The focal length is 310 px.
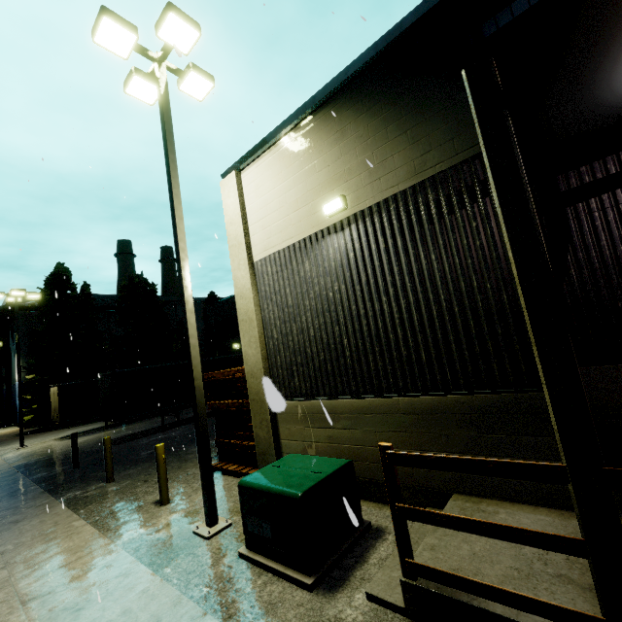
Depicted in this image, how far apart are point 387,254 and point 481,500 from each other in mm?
4071

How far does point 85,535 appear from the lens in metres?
5.95

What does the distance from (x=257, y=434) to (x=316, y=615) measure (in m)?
4.35

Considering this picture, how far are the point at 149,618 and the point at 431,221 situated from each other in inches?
255

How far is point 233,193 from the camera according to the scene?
8148 millimetres

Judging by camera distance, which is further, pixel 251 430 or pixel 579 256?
pixel 251 430

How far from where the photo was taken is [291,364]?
23.3 ft

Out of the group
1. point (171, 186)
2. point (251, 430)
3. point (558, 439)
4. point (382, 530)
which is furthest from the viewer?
point (251, 430)

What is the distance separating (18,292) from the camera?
2008 centimetres

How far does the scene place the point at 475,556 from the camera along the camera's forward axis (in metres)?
3.46

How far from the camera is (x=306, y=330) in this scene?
6801mm

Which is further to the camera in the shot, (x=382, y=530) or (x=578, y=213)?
(x=578, y=213)

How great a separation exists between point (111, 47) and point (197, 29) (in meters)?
1.85

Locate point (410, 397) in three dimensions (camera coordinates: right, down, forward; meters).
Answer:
(1.70, 1.48, 5.30)

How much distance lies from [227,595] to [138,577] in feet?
4.57

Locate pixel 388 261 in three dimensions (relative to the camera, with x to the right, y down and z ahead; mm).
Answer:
(1379, -876, 5551)

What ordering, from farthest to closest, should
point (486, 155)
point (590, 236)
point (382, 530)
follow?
point (590, 236) → point (382, 530) → point (486, 155)

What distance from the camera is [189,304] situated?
624cm

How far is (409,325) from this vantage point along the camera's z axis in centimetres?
530

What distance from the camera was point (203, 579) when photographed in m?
4.41

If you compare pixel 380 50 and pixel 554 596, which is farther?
pixel 380 50

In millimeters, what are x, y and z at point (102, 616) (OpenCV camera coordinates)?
(-2511, 3682, 3746)

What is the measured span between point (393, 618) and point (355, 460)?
2.75 metres
